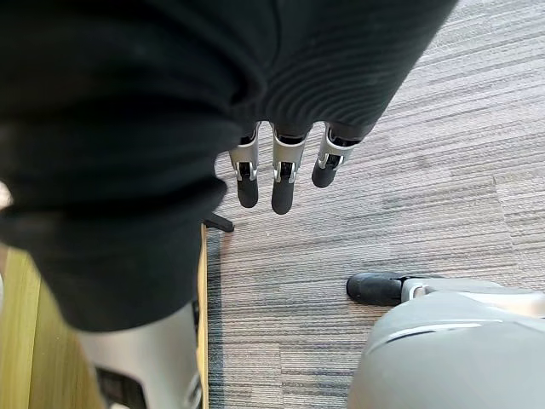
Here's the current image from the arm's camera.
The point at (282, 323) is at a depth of 56.4 centimetres.
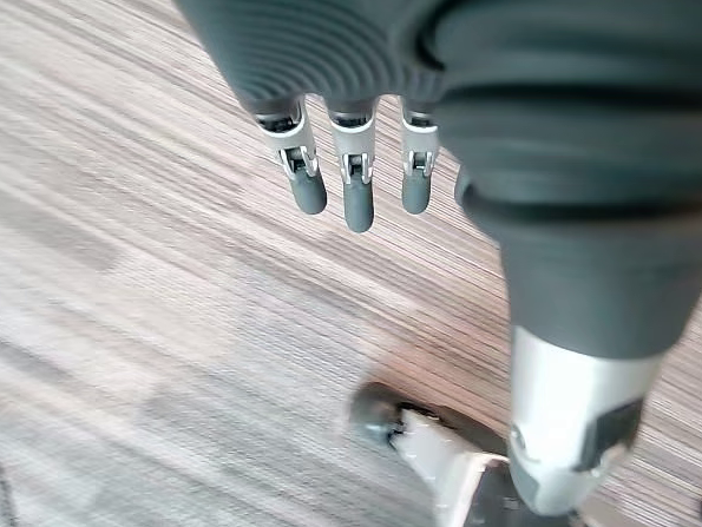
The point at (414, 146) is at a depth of 15.3 centimetres.
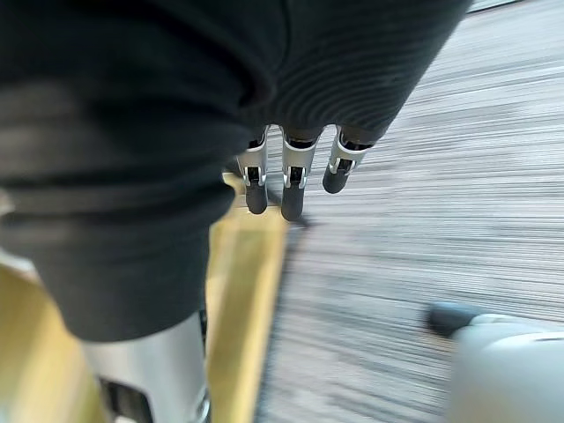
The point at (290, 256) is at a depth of 66.9 centimetres.
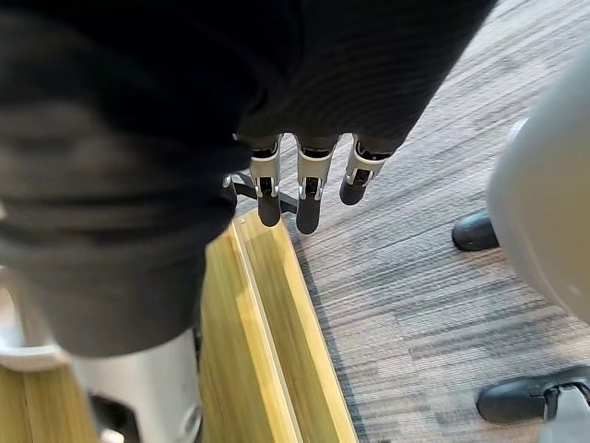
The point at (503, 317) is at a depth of 47.3 centimetres.
